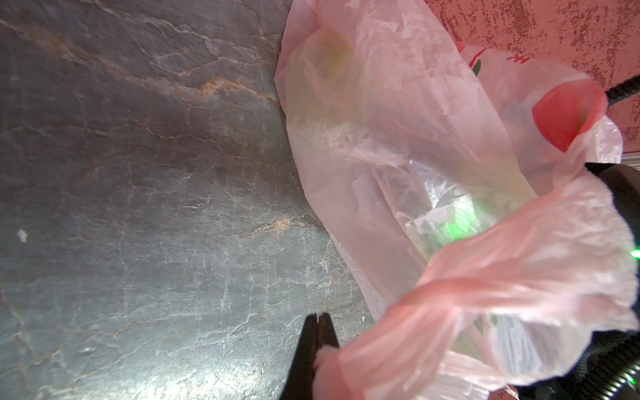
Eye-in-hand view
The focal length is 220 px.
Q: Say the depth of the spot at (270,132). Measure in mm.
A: About 196 mm
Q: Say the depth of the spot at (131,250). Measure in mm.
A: About 134 mm
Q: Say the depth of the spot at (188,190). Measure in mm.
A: About 155 mm
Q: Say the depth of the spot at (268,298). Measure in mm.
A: About 192 mm
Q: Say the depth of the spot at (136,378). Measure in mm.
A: About 135 mm
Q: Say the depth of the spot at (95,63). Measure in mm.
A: About 125 mm
